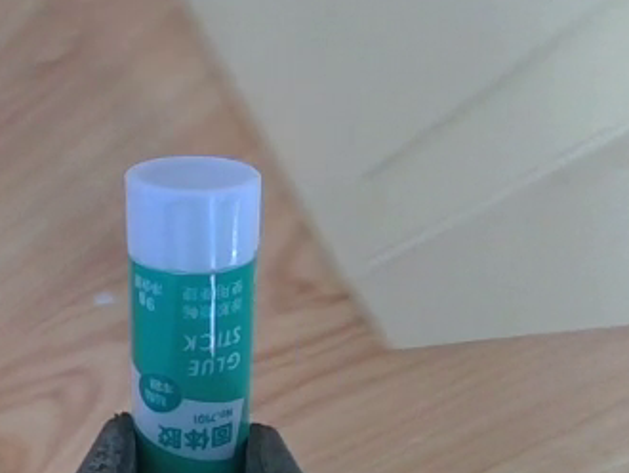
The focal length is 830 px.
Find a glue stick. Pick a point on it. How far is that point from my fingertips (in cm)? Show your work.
Where the fingertips would meet: pixel (195, 442), depth: about 14.9 cm
Glue stick: pixel (191, 193), depth: about 11.3 cm
Forward = object depth - fingertip depth = 11.3 - 14.9 = -3.6 cm
Right of the fingertips: about 0.0 cm
Down from the fingertips: about -3.8 cm
Straight-line distance = sqrt(forward^2 + right^2 + down^2) = sqrt((-3.6)^2 + 0.0^2 + (-3.8)^2) = 5.2 cm
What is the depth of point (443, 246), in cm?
16.9
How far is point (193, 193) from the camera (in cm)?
11.3
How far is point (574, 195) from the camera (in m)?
0.161
